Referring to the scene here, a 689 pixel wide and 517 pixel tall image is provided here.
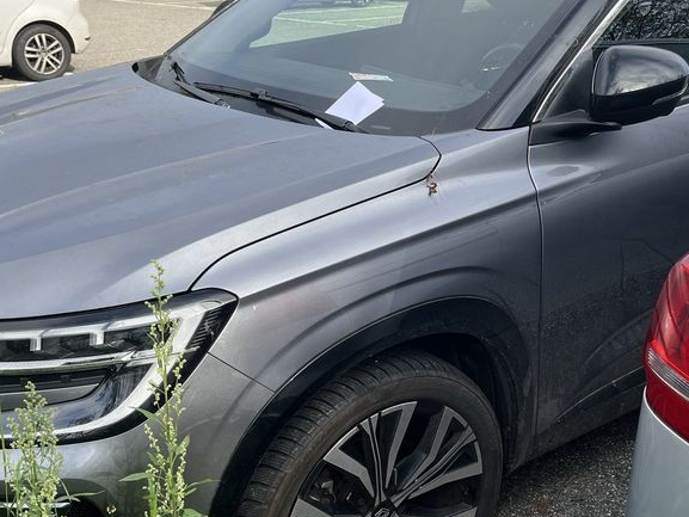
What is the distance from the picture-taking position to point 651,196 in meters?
2.76

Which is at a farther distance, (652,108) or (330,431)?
(652,108)

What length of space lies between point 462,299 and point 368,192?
0.35 metres

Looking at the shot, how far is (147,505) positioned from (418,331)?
73 cm

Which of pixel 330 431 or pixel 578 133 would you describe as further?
pixel 578 133

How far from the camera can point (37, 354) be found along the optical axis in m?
1.92

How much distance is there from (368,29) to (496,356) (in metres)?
1.35

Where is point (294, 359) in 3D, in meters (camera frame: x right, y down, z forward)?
(-0.11, 0.22, 2.02)

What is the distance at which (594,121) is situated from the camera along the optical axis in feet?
8.50

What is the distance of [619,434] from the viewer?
347cm

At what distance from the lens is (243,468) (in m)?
2.02

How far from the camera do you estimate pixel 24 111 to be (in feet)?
10.3

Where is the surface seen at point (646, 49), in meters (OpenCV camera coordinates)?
(0.80, -0.55, 2.56)

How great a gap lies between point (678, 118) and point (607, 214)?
0.48 m

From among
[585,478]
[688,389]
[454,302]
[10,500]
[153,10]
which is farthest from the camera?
[153,10]

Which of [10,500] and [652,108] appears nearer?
[10,500]

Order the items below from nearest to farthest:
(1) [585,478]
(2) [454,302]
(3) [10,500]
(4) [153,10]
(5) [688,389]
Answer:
1. (5) [688,389]
2. (3) [10,500]
3. (2) [454,302]
4. (1) [585,478]
5. (4) [153,10]

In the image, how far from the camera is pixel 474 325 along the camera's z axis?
7.69 feet

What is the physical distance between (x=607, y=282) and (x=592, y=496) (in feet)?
2.62

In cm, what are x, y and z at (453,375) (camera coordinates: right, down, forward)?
(27, 29, 233)

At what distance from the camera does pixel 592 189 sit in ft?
8.54

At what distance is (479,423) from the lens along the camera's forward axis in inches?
95.1

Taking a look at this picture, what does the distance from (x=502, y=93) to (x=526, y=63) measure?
0.12 metres
